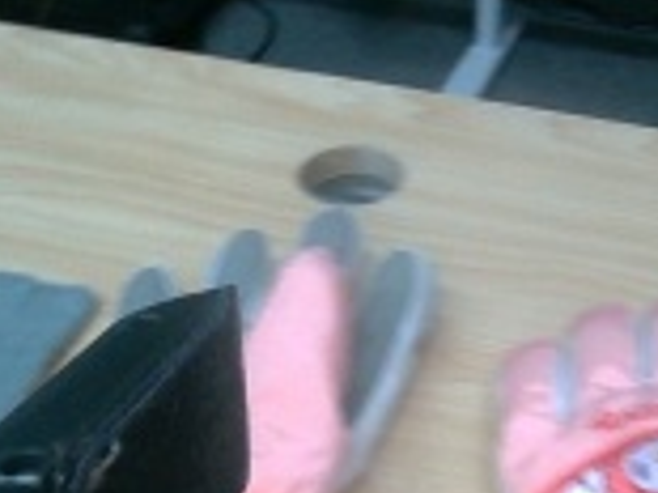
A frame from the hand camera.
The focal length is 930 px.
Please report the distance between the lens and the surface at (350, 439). about 0.297 metres
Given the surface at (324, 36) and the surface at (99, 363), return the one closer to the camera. the surface at (99, 363)
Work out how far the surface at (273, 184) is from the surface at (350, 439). about 0.176 metres
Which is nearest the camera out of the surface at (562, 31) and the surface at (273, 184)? the surface at (273, 184)
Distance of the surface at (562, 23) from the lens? about 1.834 metres
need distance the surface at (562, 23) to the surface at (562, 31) about 0.031 metres
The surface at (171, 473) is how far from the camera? about 0.080 metres
